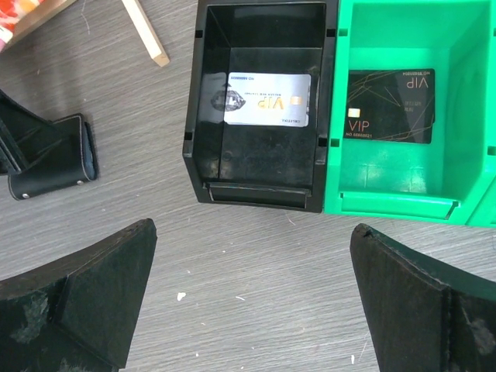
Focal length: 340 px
**Question:** For this frame, decide whether the end effector is aligned with the black bin seen at (265, 40) to within 2 cm.
**Answer:** nope

**Question:** With respect to the gripper, is the green bin seen at (395, 180) located on the left or on the right? Tell me briefly.
**Answer:** Easy: right.

**Question:** Guess how far the green bin seen at (395, 180) is from the lens. Tell me briefly.
**Answer:** About 33 cm.

**Question:** Tell me which way, left or right, the TCP should go for the pale whitish-grey credit card seen at (267, 97). Tell me briefly.
**Answer:** Right, I think.

**Question:** Tell me the along-axis distance from the gripper's tips to the black bin seen at (265, 40). Tell me briefly.
**Answer:** Looks like 25 cm.

**Question:** The pale whitish-grey credit card seen at (267, 97) — how far ahead of the fingertips along the approach axis? Tell me briefly.
**Answer:** Something like 22 cm.

